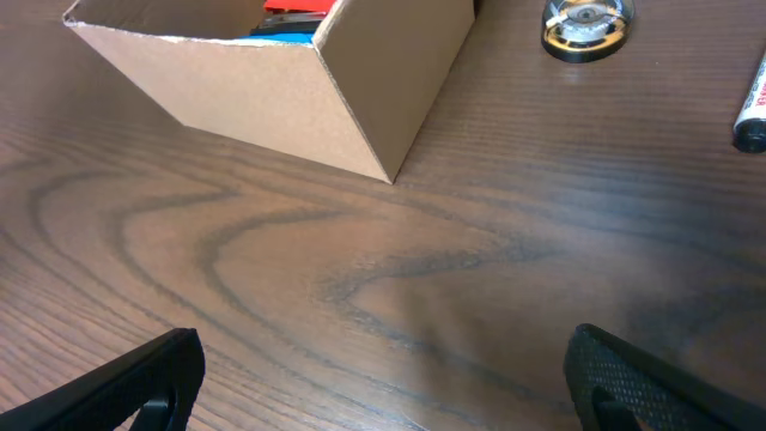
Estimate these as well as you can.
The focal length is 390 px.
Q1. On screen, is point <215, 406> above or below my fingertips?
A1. below

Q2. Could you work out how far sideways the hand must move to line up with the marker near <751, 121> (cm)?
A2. right: 15.8

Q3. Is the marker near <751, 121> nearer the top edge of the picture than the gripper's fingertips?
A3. yes

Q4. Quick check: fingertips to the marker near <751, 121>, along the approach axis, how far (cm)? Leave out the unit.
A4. 9.6

